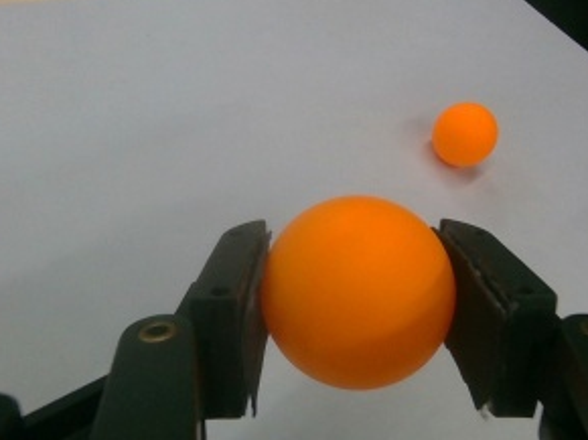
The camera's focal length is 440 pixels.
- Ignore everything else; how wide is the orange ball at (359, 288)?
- About 0.035 m, judging by the image.
